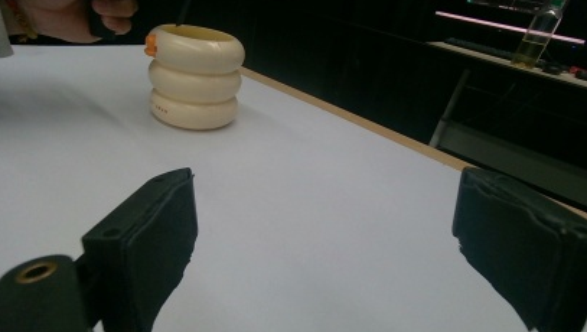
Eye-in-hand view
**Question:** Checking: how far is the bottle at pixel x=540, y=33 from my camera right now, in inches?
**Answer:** 40.6 in

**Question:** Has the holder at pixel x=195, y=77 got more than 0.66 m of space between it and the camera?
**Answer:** no

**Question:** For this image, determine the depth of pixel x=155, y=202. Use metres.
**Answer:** 0.070 m

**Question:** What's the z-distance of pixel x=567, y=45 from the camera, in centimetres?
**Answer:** 125.8 cm

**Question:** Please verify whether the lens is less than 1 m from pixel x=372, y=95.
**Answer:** no

